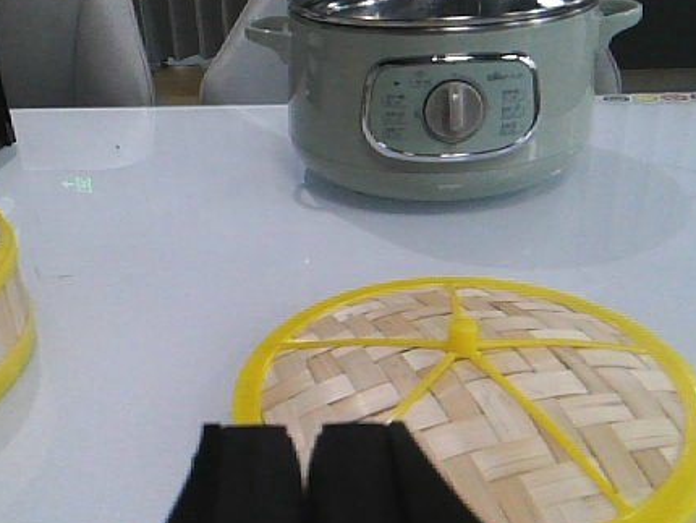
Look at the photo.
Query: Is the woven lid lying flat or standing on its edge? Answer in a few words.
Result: Lying flat on the table
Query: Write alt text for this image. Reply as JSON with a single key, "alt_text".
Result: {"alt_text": "Robot gripper near a yellow-rimmed woven lid on a white table, with a green electric pot in the background"}
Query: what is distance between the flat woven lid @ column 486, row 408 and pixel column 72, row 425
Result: about 20.5 centimeters
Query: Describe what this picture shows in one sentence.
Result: A dark gripper reaches toward a round woven lid with a yellow rim on a white table, with a green electric cooker behind it and part of a yellow-banded steamer at the left edge.
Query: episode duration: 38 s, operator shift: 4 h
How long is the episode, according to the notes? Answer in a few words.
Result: 38 s
